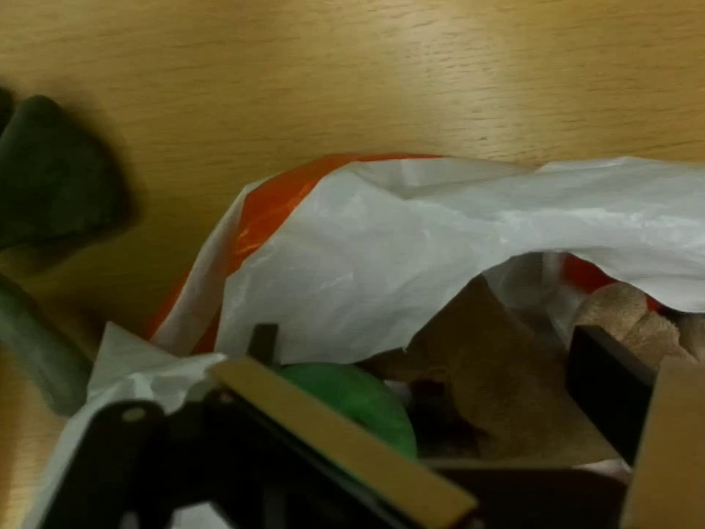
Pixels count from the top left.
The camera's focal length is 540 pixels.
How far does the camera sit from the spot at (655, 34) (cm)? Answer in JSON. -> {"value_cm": 26.4}
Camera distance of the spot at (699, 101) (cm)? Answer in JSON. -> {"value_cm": 27.1}
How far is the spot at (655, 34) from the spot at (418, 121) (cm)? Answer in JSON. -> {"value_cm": 11.8}
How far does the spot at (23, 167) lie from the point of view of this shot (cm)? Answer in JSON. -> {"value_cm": 23.8}
